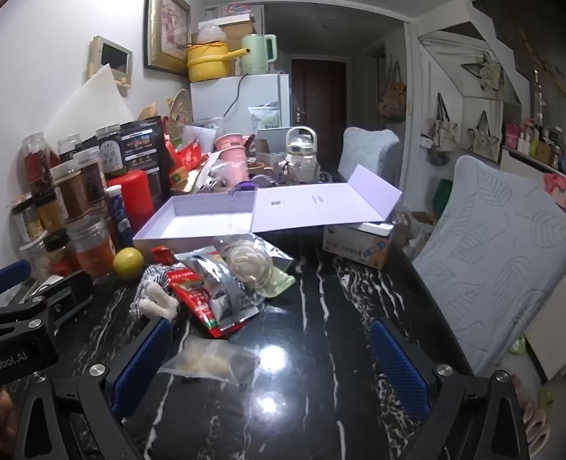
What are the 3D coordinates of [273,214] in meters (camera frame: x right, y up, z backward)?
(-0.017, 0.028, -0.431)

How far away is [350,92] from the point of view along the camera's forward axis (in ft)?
11.245

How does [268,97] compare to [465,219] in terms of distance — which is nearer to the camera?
[465,219]

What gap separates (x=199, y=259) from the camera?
0.979ft

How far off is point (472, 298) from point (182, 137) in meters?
0.982

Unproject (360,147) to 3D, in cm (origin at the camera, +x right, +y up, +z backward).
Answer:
(31.6, 33.9, -89.9)

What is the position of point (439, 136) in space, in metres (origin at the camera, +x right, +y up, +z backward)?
(1.370, 0.841, -1.654)

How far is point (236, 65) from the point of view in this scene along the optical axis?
113.8 centimetres

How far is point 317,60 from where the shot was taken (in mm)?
3234

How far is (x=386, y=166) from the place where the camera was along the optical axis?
65.1 centimetres

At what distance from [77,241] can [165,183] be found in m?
0.304

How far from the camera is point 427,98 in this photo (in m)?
1.577

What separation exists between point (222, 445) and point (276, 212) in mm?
371

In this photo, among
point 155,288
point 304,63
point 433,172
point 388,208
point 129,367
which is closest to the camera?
point 129,367

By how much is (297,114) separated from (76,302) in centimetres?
414.5

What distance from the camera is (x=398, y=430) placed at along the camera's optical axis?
0.151m

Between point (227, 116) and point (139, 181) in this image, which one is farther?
point (227, 116)

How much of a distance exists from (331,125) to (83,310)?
13.539ft

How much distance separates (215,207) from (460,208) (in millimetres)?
655

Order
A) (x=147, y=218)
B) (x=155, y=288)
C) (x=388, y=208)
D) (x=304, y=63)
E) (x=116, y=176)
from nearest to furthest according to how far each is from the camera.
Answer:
1. (x=155, y=288)
2. (x=388, y=208)
3. (x=116, y=176)
4. (x=147, y=218)
5. (x=304, y=63)

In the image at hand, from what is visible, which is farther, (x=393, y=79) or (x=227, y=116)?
(x=393, y=79)

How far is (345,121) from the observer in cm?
369.3

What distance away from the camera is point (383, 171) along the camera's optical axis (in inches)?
25.90
